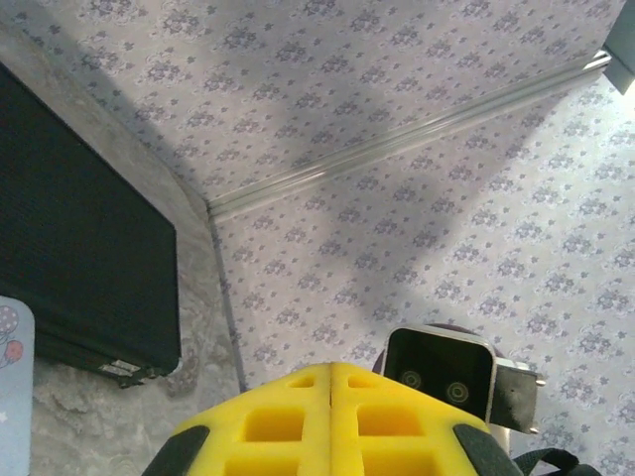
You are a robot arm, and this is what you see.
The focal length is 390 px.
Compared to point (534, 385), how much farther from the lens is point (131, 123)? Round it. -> 52cm
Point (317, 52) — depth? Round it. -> 65cm
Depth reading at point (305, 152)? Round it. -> 87cm
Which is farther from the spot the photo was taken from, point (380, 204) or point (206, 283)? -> point (380, 204)
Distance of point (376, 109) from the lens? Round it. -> 82cm
